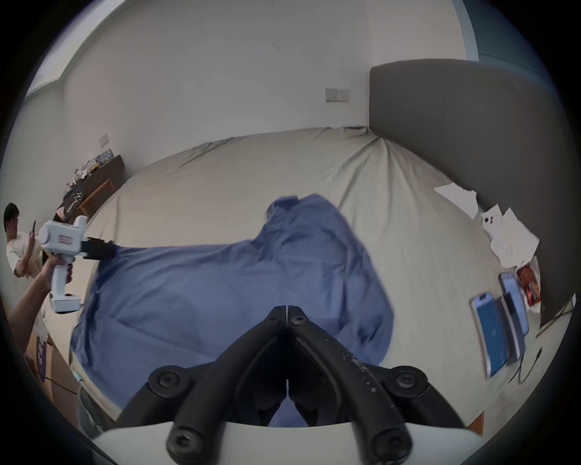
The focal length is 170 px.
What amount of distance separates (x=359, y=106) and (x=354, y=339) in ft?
4.655

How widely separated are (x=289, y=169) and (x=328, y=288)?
1.441 ft

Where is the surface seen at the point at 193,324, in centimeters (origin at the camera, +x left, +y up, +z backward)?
(14.6, -13.7, -20.8)

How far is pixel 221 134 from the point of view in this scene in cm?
110.6

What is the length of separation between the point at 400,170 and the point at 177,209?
76.5cm

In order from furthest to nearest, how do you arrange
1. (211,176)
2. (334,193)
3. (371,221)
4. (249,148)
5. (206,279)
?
(249,148)
(211,176)
(334,193)
(371,221)
(206,279)

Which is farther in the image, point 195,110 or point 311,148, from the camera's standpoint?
point 195,110

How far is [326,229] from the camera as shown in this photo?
0.313m

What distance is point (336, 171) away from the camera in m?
0.519

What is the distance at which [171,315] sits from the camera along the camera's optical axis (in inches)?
8.46

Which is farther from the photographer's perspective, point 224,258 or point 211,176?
point 211,176

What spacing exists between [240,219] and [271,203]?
83 mm

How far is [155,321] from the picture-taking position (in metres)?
0.204

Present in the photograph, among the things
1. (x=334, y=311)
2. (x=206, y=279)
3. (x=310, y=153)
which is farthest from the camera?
(x=310, y=153)

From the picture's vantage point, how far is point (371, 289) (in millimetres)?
219

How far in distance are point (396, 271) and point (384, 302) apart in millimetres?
72

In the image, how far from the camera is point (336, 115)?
1.053m

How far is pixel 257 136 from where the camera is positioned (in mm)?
1056

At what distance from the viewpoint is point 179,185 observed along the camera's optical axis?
604 millimetres

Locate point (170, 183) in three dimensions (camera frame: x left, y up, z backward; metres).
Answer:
(0.556, 0.229, -0.647)

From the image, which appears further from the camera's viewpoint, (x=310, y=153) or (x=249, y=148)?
(x=249, y=148)

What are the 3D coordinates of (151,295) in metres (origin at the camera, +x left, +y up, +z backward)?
(0.260, -0.117, -0.238)

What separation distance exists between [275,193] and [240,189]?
4.81 inches
